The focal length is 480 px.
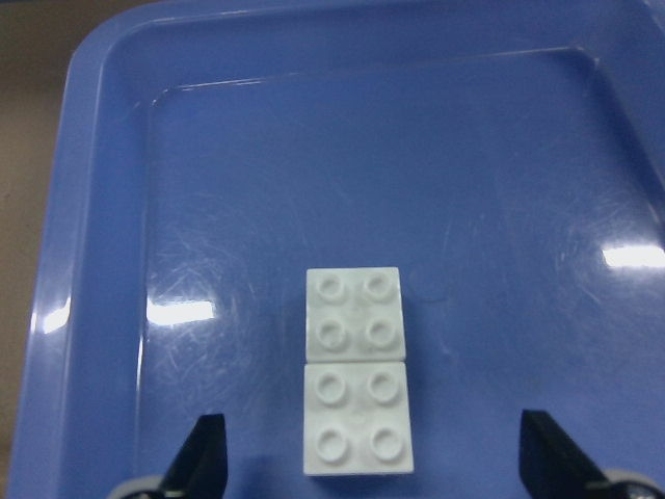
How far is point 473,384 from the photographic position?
0.551ft

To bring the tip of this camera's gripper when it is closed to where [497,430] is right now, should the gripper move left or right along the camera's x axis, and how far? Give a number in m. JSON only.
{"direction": "right", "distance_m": 0.042}

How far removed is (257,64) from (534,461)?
7.80 inches

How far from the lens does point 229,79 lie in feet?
0.762

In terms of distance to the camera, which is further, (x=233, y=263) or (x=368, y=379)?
(x=233, y=263)

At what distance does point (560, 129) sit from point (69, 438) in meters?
0.224

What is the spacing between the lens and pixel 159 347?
17.5 centimetres

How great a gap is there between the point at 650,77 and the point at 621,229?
72 mm

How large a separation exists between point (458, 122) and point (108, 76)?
0.154 metres

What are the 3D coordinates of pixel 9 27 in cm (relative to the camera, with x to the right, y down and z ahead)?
(-17.7, -11.8, 25.6)

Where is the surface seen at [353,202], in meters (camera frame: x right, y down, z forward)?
(0.006, -0.019, 0.202)

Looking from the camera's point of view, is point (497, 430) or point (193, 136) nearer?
point (497, 430)

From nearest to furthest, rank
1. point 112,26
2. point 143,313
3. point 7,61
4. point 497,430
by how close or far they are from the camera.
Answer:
point 497,430 → point 143,313 → point 112,26 → point 7,61

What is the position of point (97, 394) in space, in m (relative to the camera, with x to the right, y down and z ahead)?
(-0.078, 0.048, 0.155)

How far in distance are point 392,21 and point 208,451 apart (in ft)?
0.637

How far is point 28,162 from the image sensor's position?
0.215 metres

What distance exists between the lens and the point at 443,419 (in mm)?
163

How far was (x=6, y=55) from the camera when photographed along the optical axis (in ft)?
0.810

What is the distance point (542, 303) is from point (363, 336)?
0.073 m

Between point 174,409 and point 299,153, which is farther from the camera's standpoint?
point 299,153

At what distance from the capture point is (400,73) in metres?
0.235

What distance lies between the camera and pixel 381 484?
15.5cm

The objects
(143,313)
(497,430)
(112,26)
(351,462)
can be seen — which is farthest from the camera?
(112,26)

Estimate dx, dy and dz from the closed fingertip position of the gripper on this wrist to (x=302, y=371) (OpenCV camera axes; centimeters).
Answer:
(-2.4, -1.5, 1.2)

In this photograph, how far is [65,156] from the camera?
180 mm

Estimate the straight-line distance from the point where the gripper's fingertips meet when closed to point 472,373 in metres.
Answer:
0.041

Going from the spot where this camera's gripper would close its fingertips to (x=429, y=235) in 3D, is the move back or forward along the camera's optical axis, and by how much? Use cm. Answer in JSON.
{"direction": "forward", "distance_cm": 3.5}
